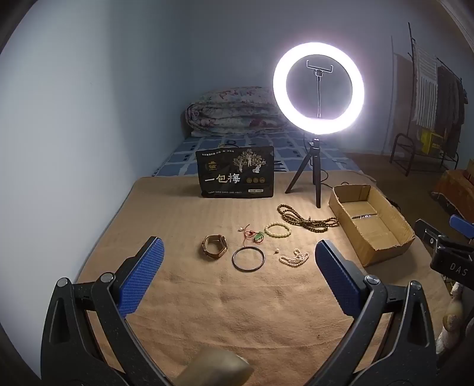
(1) Which side of centre, left or right, is the only one the part of the cardboard box at (379, 233) is absent from?
Solution: left
(2) To put the cardboard box at (379, 233) at the image centre by turning the camera, should the camera turn right or left?
Solution: right
